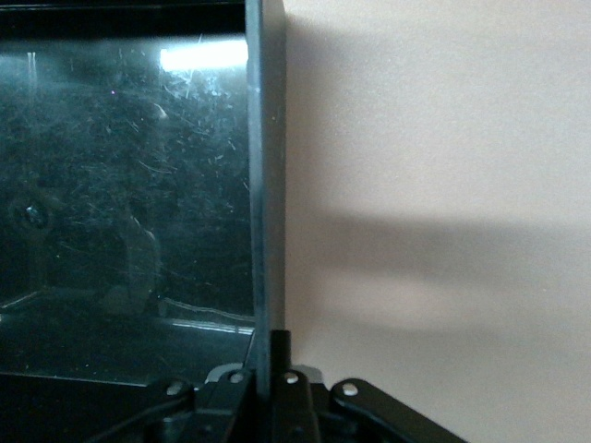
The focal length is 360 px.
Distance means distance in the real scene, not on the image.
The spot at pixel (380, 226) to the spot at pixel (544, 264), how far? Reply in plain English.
Around 87 mm.
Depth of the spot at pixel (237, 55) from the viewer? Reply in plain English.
It's roughly 178 mm from the lens.
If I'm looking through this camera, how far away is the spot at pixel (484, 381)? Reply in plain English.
Roughly 202 mm.
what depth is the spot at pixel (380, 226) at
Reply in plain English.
It's roughly 196 mm from the lens.
